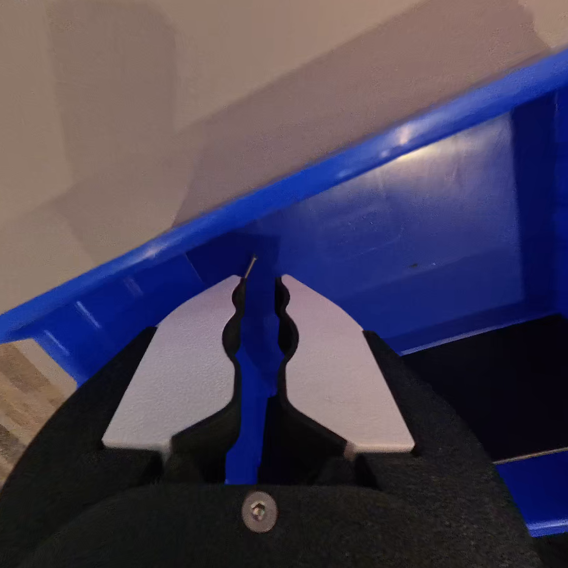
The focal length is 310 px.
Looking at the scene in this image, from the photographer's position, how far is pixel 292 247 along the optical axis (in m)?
0.169

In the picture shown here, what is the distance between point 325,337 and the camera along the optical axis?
0.093m

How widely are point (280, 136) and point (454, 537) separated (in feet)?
0.493

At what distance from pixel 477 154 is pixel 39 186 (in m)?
0.217

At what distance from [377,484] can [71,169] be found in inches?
7.22

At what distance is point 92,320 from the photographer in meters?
0.100

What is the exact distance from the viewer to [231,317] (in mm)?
98

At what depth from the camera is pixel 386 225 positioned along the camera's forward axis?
16.5 cm

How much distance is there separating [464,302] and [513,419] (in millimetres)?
66

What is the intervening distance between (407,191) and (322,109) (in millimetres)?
56

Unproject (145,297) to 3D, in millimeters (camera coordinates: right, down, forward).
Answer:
(-60, 6, 128)

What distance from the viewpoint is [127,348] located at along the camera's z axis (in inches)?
3.26

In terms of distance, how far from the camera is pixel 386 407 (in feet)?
0.237

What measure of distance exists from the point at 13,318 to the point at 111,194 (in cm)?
10.4

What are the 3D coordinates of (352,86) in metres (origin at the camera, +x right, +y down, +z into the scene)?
(0.029, -0.086, 0.140)

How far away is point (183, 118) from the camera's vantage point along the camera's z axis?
0.143m

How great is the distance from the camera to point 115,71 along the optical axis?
0.134 meters

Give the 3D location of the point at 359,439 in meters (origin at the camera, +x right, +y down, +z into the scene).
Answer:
(0.016, 0.033, 0.065)
